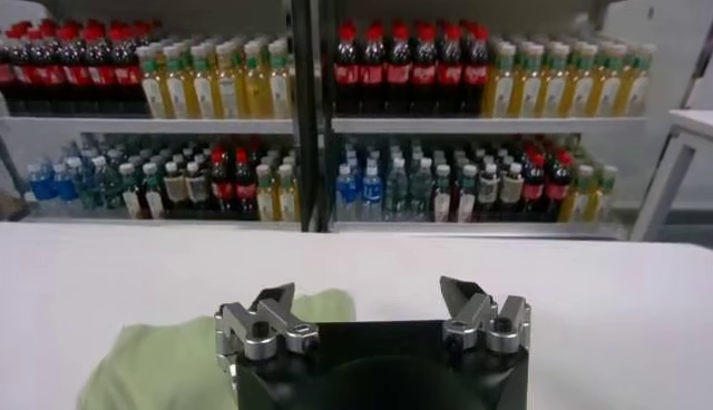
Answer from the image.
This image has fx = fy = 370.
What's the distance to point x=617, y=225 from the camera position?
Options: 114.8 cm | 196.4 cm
114.8 cm
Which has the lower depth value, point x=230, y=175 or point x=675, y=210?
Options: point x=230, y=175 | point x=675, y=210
point x=230, y=175
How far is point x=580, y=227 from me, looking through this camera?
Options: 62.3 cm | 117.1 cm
117.1 cm
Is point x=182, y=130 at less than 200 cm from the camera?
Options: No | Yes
Yes
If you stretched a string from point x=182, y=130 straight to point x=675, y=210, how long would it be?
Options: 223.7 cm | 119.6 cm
223.7 cm
